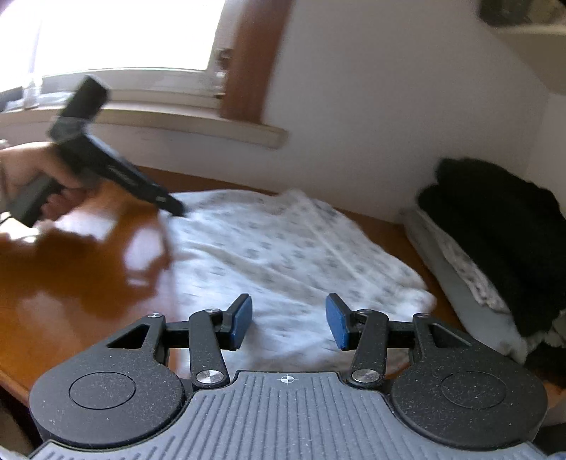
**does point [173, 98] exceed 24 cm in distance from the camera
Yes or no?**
yes

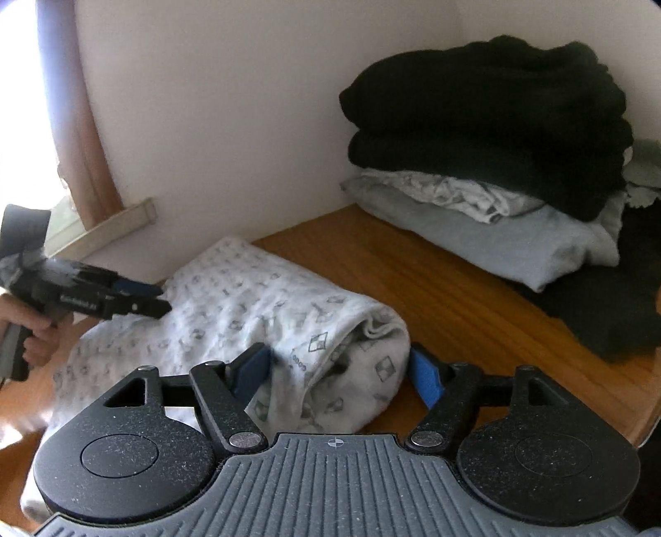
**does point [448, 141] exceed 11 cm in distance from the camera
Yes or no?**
yes

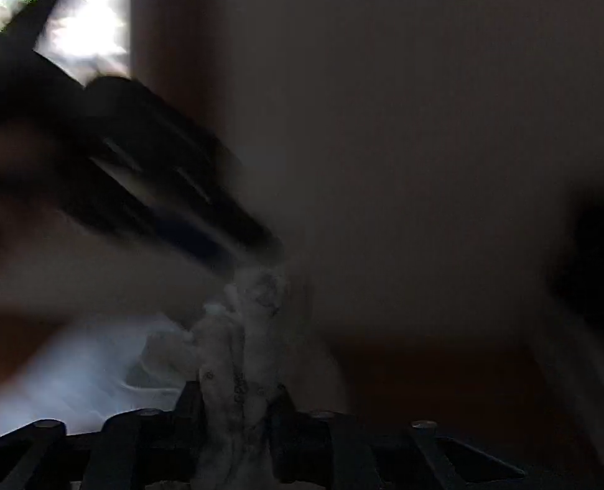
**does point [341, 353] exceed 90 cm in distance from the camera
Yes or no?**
no

